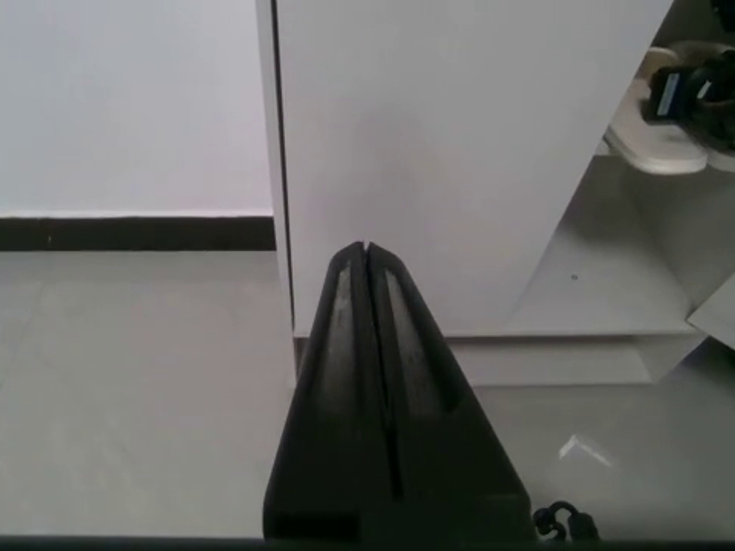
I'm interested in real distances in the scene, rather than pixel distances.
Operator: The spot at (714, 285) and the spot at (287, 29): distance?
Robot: Approximately 19.1 in
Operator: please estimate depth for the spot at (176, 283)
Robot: Approximately 26.3 in
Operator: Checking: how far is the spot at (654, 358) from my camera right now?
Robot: Approximately 25.4 in
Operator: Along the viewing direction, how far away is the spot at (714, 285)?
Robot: Approximately 20.7 in
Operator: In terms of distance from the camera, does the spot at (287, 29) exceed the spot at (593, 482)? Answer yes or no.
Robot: No
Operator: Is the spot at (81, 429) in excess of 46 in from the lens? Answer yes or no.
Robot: No
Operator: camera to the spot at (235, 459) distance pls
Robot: Approximately 21.4 in
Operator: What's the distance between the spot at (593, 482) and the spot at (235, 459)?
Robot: Approximately 15.8 in
